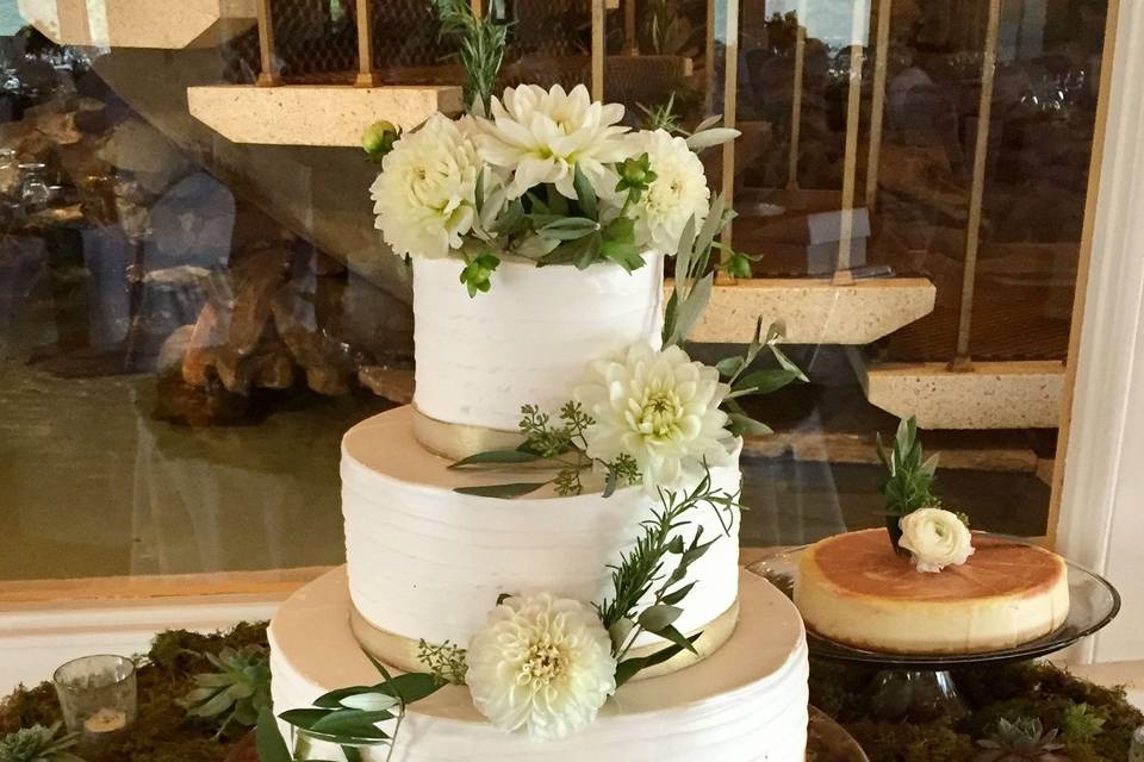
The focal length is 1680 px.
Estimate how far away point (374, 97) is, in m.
1.515
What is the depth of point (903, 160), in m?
1.565
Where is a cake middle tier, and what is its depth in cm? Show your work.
Location: (499, 547)
Edge pixels: (346, 529), (735, 568)
Span in the image = √((735 − 346)² + (568 − 529)²) = 391 px
Real span ≈ 24.1 cm
Distance from the camera = focal length × real span ÷ span in the image = 1680 × 24.1 ÷ 391 = 103.5 cm
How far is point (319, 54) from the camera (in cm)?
152.6
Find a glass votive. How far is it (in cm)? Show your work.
Location: (97, 694)
Edge pixels: (93, 739), (100, 655)
Span in the image = √((100 − 93)² + (739 − 655)²) = 84 px
Real span ≈ 6.8 cm
Distance from the camera = focal length × real span ÷ span in the image = 1680 × 6.8 ÷ 84 = 136.0 cm
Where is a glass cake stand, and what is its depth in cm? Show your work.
Location: (932, 672)
Edge pixels: (814, 654), (1118, 611)
Span in the image = √((1118 − 814)² + (654 − 611)²) = 307 px
Real span ≈ 24.9 cm
Distance from the camera = focal length × real span ÷ span in the image = 1680 × 24.9 ÷ 307 = 136.3 cm
